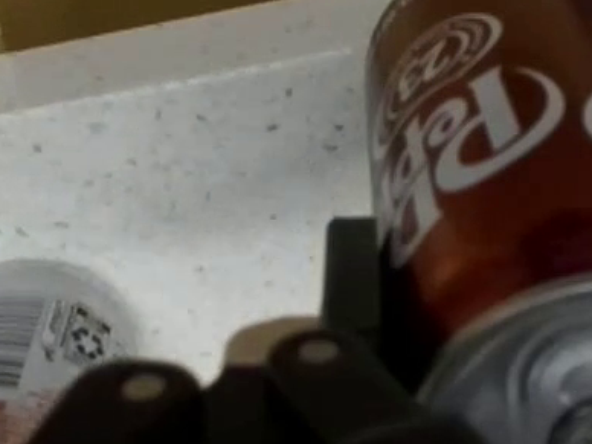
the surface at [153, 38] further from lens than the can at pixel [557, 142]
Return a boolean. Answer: true
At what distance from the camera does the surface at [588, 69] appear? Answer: 161 mm
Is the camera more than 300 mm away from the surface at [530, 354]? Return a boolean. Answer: false
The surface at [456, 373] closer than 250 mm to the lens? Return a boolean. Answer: true
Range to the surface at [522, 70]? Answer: 162 mm
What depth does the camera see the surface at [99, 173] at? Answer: 276 mm
